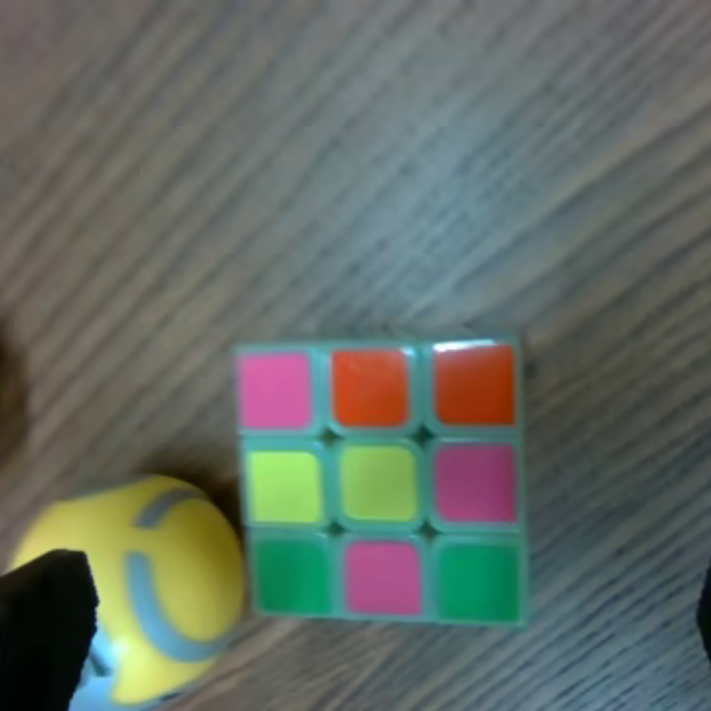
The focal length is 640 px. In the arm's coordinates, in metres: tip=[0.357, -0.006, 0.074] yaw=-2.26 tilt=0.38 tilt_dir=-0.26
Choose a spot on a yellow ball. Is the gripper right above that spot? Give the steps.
Yellow ball: pixel (149, 530)
Going straight down, the gripper lands at: (411, 522)
Offset right in the image ≈ -0.064 m
Offset up in the image ≈ -0.012 m
Image right, in the arm's axes = (cos(yaw), sin(yaw)) = (cos(-2.26), sin(-2.26)) = (-0.636, -0.772)
Image up, in the arm's axes = (-sin(yaw), cos(yaw)) = (0.772, -0.636)
Move = offset right × image right + offset up × image up = -0.064 × (-0.636, -0.772) + (-0.012) × (0.772, -0.636) = (0.031, 0.057) m
New position = tip + move = (0.357, -0.006) + (0.031, 0.057) = (0.388, 0.051) m
Distance to move = √(0.031² + 0.057²) = 0.065 m
Lined up (within 0.02 m)? 0.065 ≥ 0.02, so no
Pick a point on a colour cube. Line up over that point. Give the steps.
Colour cube: pixel (382, 463)
Going straight down, the gripper lands at: (411, 522)
Offset right in the image ≈ -0.006 m
Offset up in the image ≈ 0.012 m
Image right, in the arm's axes = (cos(yaw), sin(yaw)) = (cos(-2.26), sin(-2.26)) = (-0.636, -0.772)
Image up, in the arm's axes = (-sin(yaw), cos(yaw)) = (0.772, -0.636)
Move = offset right × image right + offset up × image up = -0.006 × (-0.636, -0.772) + 0.012 × (0.772, -0.636) = (0.013, -0.003) m
New position = tip + move = (0.357, -0.006) + (0.013, -0.003) = (0.370, -0.009) m
Distance to move = √(0.013² + (-0.003)²) = 0.013 m
Lined up to begin with (within 0.02 m)? 0.013 < 0.02, so yes
